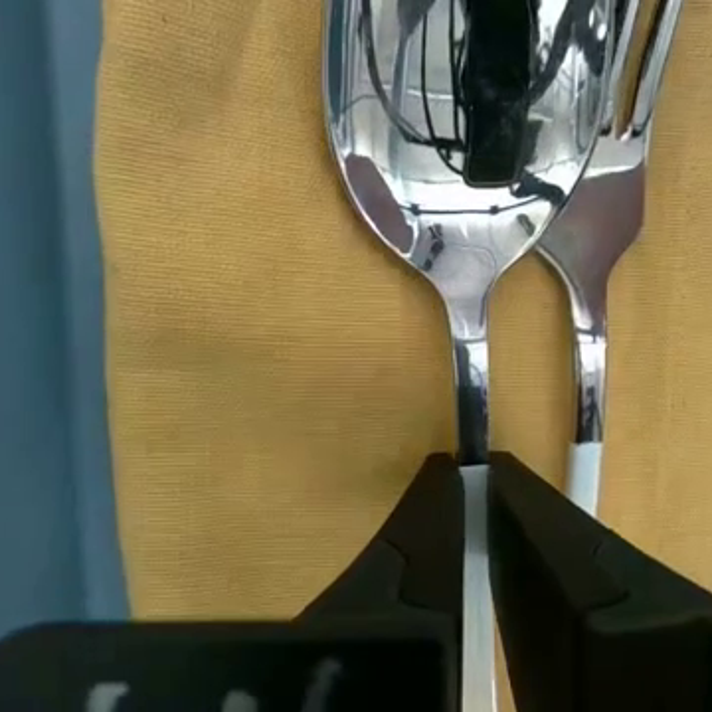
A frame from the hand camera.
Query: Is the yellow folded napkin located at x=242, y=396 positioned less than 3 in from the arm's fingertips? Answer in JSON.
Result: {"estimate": true}
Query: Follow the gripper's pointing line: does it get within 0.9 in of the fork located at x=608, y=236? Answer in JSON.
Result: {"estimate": false}
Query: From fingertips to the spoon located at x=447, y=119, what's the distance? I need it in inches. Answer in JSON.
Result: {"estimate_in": 2.2}
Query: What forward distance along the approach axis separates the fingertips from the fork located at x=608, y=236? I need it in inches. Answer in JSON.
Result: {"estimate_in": 0.4}
